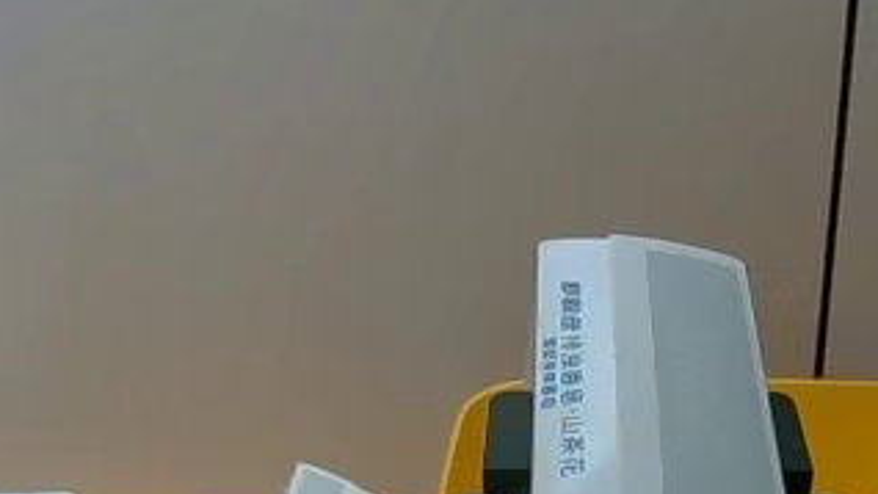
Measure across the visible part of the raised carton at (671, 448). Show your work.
True span ≈ 3.3 cm
Edge pixels: (534, 448), (777, 448)
Span in pixels = 777 - 534 = 243 px
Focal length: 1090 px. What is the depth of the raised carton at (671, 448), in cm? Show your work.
Distance = focal length · true span / span in pixels = 1090 · 3.3 / 243 = 14.8 cm
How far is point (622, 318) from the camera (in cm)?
16.0
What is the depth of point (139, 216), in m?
0.451
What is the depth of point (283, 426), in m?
0.483
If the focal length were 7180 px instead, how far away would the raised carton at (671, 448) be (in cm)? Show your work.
Distance = focal length · true span / span in pixels = 7180 · 3.3 / 243 = 97.5 cm
